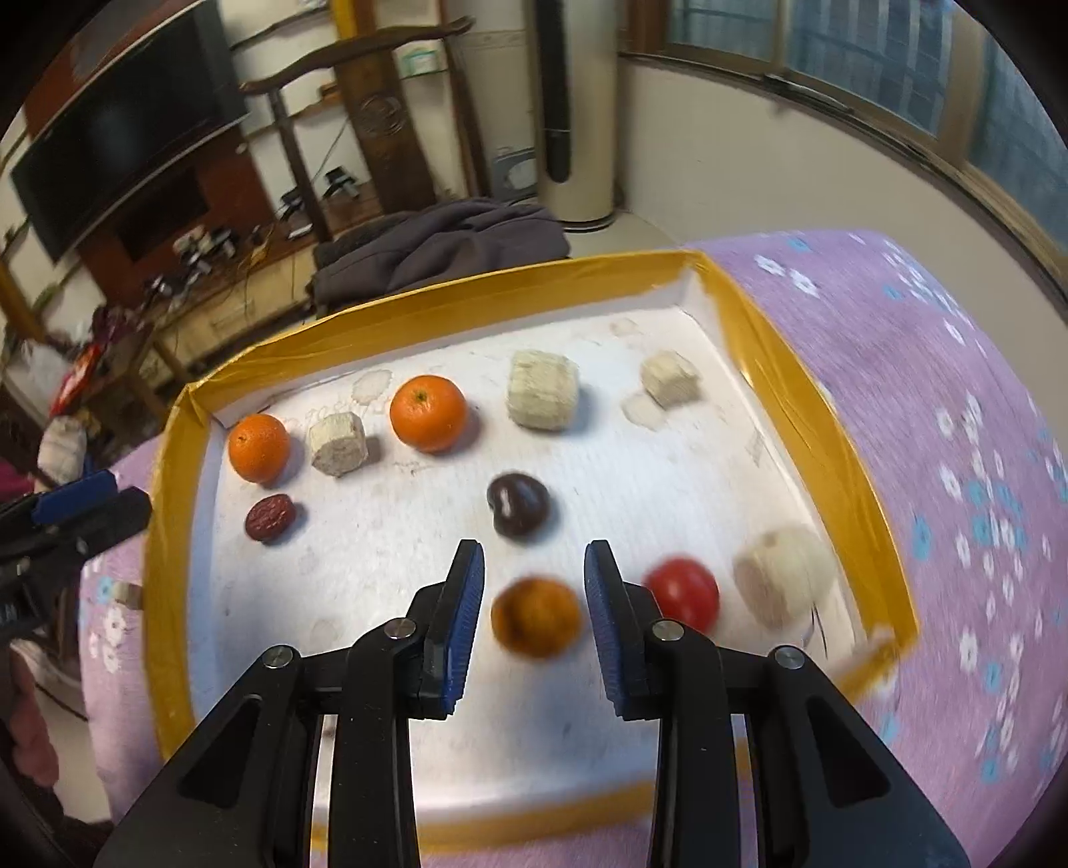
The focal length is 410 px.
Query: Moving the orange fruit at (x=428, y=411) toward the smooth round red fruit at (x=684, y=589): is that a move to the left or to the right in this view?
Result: Right
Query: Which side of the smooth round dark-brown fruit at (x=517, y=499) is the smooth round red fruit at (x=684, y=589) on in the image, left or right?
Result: Right
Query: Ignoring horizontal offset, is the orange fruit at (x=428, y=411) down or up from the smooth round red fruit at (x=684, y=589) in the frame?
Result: Up
